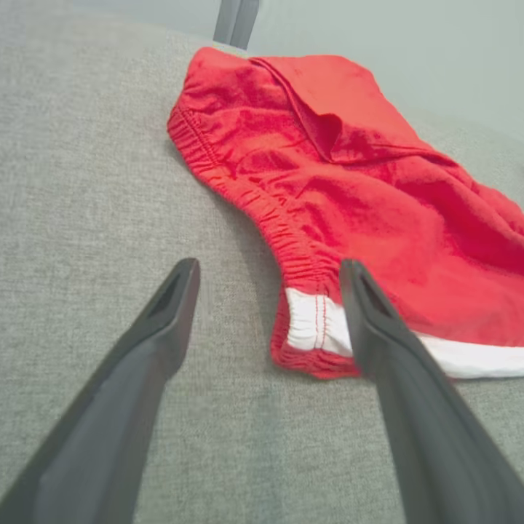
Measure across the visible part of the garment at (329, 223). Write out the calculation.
Physical span: about 24.4 cm
Opposite edges: (180, 95), (507, 375)
Apparent span = sqrt((507 - 180)^2 + (375 - 95)^2) = 430 px
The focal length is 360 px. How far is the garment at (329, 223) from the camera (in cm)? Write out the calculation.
Distance = focal length * physical span / apparent span = 360 * 24.4 / 430 = 20.4 cm
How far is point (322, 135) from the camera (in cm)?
21.1
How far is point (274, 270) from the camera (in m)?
0.181
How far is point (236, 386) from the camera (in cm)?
14.3
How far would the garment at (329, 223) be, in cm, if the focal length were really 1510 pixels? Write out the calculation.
Distance = focal length * physical span / apparent span = 1510 * 24.4 / 430 = 85.7 cm
